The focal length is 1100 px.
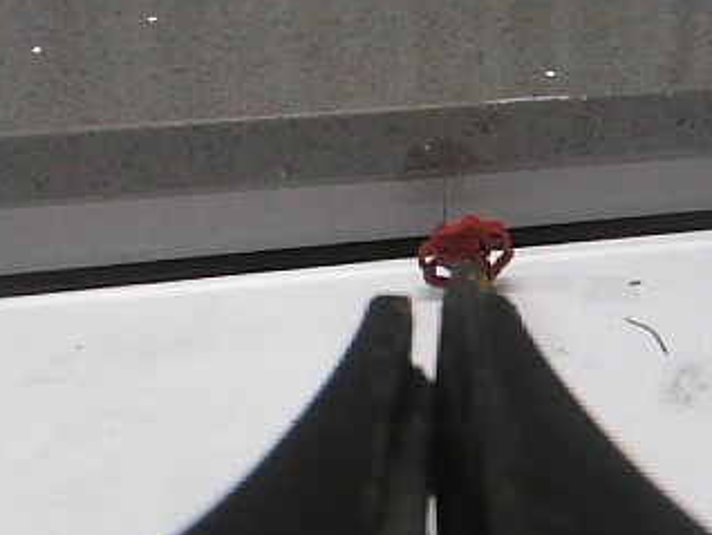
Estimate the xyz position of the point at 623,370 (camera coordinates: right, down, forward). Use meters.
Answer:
(0.131, 0.051, 0.542)

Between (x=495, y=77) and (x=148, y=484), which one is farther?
(x=495, y=77)

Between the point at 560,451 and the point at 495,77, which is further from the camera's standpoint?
the point at 495,77

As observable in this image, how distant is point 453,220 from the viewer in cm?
62.8

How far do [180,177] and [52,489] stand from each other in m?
0.173

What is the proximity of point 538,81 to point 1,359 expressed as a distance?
315 millimetres

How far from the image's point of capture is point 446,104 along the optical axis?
58.5 centimetres

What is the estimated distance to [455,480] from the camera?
0.325 ft

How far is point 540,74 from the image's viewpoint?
61.0cm

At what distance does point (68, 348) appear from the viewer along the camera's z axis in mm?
580

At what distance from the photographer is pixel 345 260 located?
24.92 inches

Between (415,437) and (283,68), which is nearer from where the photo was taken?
(415,437)

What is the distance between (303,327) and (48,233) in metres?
0.148

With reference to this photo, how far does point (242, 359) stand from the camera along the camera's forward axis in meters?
0.566

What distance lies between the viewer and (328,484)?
84mm

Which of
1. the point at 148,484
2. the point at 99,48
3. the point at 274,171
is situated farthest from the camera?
the point at 99,48

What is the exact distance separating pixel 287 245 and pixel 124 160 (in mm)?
103

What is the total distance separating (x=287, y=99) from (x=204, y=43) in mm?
101

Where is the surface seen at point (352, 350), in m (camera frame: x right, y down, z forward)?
(0.000, 0.008, 0.111)

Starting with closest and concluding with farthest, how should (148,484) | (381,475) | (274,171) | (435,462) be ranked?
(381,475) → (435,462) → (148,484) → (274,171)

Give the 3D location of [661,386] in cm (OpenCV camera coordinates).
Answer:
(14.7, 5.7, 53.1)

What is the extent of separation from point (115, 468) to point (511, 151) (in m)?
0.260

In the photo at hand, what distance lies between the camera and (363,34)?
0.672 metres
